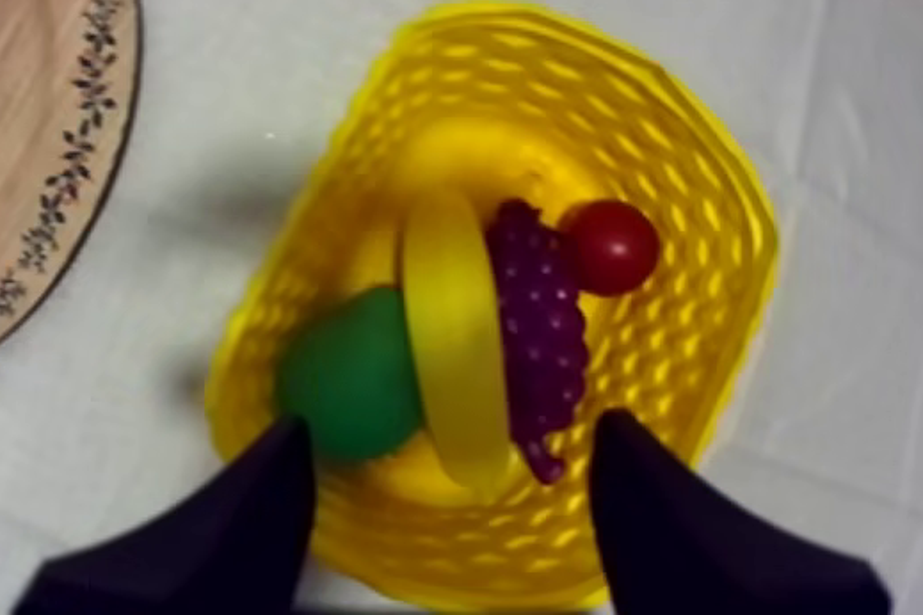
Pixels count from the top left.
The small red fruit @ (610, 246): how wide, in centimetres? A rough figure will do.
~4 cm.
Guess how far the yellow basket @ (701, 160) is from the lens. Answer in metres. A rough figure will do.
~0.28 m.
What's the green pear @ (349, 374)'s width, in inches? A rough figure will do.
~2 in.
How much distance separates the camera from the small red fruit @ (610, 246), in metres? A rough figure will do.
~0.31 m.
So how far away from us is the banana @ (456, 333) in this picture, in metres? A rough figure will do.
~0.26 m.
